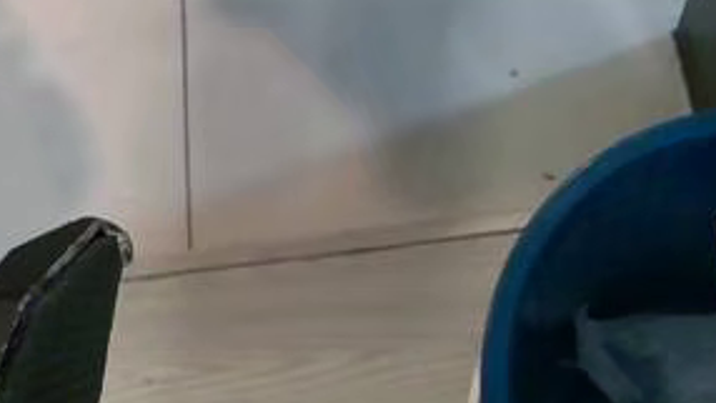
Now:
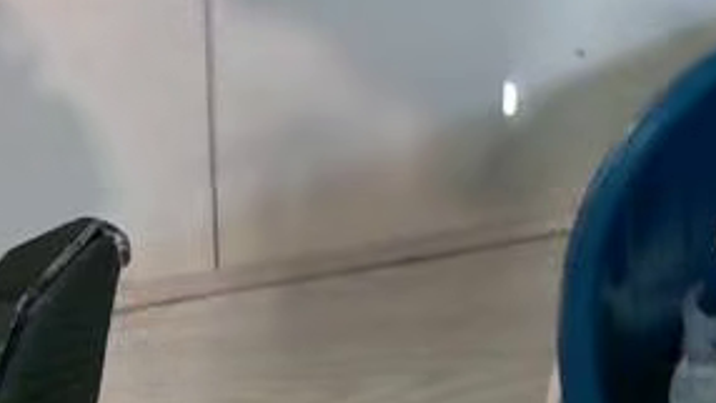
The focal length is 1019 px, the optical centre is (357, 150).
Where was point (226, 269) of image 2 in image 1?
[199, 250]
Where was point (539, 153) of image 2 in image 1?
[474, 161]
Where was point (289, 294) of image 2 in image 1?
[254, 274]
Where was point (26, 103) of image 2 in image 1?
[14, 85]
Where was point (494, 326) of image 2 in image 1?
[427, 311]
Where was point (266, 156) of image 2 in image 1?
[235, 148]
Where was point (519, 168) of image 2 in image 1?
[455, 174]
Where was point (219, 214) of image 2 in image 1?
[191, 198]
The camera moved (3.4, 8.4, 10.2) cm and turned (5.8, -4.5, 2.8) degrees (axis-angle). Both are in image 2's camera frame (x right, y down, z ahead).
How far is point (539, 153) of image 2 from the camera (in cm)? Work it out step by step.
Same point in image 1: (474, 161)
Lens distortion: small
Corrected for the turn = (474, 161) rotated by (-5.8, 4.5, -2.8) degrees = (560, 258)
Shift in y = 258 - 153 = 105 px
Pixels from centre = 258 - 150 = 108 px
Depth = (focal length · move down - pixels from centre · move ahead) / shift = (1019 · 8.4 - 108 · 10.2) / 105 = (8559.6 - 1101.6) / 105 = 7458 / 105 = 71.0 cm
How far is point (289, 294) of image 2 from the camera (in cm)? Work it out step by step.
Same point in image 1: (254, 274)
Lens distortion: small
Corrected for the turn = (254, 274) rotated by (-5.8, 4.5, -2.8) degrees = (342, 383)
Shift in y = 383 - 294 = 89 px
Pixels from centre = 383 - 150 = 233 px
Depth = (focal length · move down - pixels from centre · move ahead) / shift = (1019 · 8.4 - 233 · 10.2) / 89 = (8559.6 - 2376.6) / 89 = 6183 / 89 = 69.5 cm
